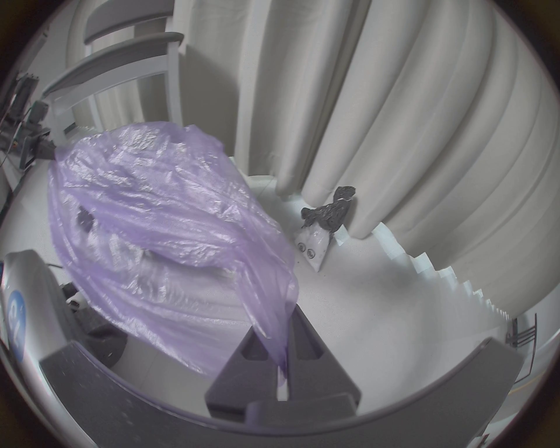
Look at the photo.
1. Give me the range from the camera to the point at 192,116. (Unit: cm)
Approximately 37.8 centimetres.
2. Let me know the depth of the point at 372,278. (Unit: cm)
About 39.2 centimetres from the camera.
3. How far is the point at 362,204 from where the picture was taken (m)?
Estimated at 0.365 metres.
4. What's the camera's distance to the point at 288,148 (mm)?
Around 350 millimetres.
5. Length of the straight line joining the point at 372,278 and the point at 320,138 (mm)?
Somewhere around 420 millimetres.
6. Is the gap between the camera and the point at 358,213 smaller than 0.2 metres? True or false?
false
